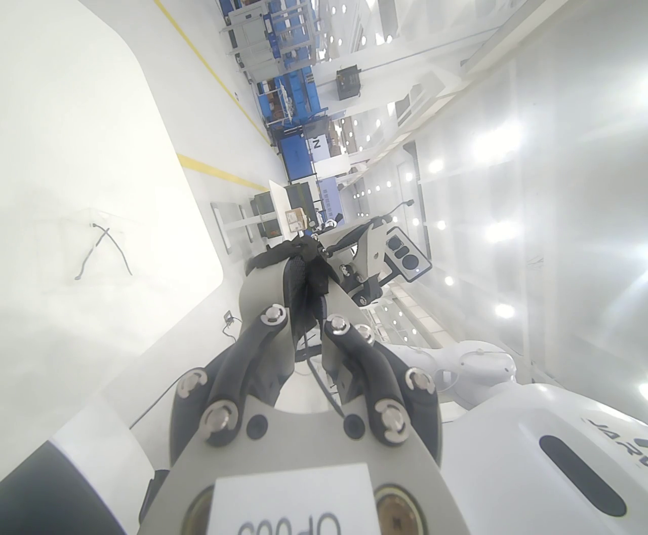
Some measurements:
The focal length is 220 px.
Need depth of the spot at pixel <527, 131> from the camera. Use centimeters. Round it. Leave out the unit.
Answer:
310
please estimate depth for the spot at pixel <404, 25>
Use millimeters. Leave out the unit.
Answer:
4299
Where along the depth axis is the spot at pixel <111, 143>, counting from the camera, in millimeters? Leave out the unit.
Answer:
393
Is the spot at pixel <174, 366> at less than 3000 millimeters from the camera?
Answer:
yes
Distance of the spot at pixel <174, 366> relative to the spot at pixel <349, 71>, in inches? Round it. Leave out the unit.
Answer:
221
